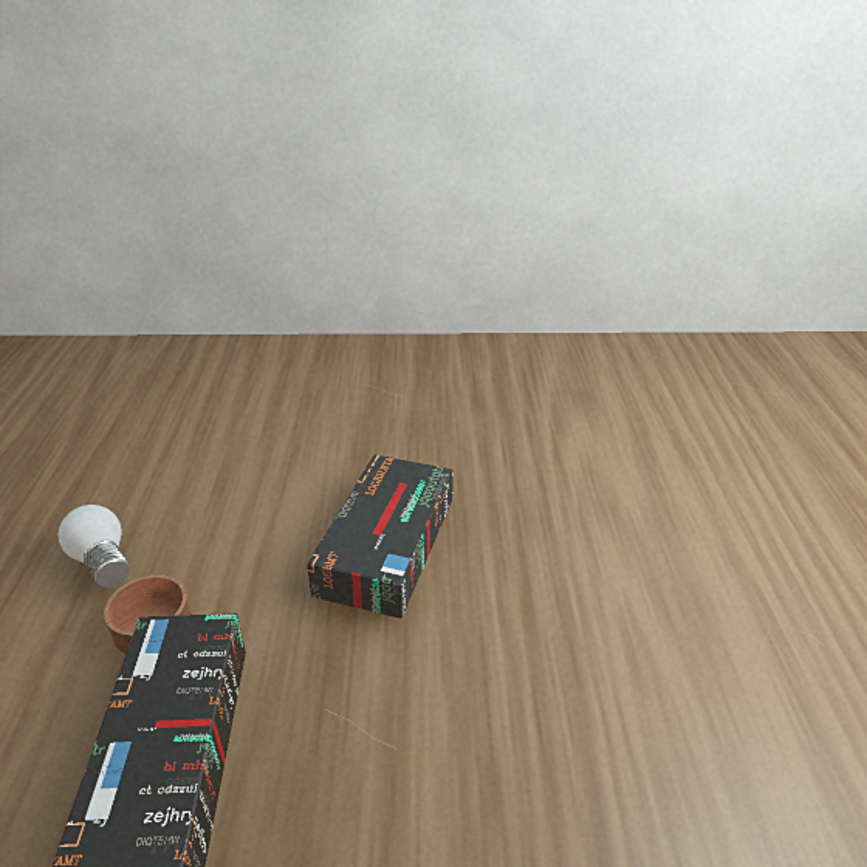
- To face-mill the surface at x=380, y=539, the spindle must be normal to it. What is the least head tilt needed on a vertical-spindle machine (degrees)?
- Approximately 0°.
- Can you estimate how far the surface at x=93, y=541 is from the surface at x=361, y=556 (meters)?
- Approximately 0.132 metres.
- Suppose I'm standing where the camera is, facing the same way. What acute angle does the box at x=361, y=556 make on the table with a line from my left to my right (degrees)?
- Approximately 73°.
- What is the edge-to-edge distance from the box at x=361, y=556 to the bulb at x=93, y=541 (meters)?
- Approximately 0.088 metres.
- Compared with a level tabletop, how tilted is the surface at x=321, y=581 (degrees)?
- Approximately 90°.
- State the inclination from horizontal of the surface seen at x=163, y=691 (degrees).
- Approximately 0°.
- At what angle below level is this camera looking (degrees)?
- Approximately 35°.
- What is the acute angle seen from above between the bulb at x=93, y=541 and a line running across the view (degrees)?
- Approximately 53°.
